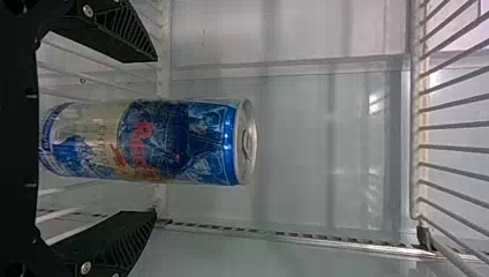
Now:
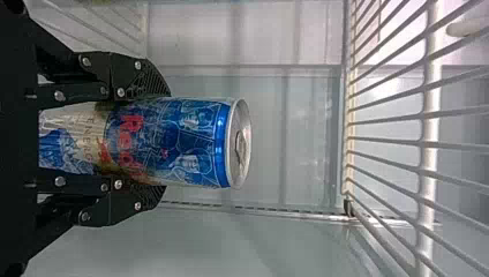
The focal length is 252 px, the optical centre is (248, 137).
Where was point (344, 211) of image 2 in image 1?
[418, 242]
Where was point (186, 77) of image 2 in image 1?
[213, 79]
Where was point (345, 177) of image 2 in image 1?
[416, 196]
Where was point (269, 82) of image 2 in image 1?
[311, 80]
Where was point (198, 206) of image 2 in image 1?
[230, 230]
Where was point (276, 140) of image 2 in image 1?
[321, 150]
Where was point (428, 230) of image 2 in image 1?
out of view
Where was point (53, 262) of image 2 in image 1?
out of view
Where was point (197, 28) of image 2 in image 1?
[225, 22]
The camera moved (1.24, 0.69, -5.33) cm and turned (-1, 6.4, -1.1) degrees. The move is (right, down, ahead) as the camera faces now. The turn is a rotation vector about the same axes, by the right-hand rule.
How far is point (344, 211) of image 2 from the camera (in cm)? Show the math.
Match in image 1: (418, 242)
Lens distortion: small
Without the rotation = (418, 242) rotated by (1, -6.4, 1.1) degrees = (377, 233)
Disparity in x = 377 - 344 = 33 px
Pixels from centre = 377 - 248 = 129 px
Depth = (focal length * move right - pixels from centre * move ahead) / disparity = (252 * 1.24 - 129 * (-5.33)) / 33 = (312.48 - (-687.57)) / 33 = 1000.05 / 33 = 30.3 cm
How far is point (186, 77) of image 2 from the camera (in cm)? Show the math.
Match in image 1: (213, 79)
Lens distortion: small
Without the rotation = (213, 79) rotated by (1, -6.4, 1.1) degrees = (185, 72)
Disparity in y = 72 - 77 = -5 px, too small to triangulate
Estimated depth ~ 34.7 cm
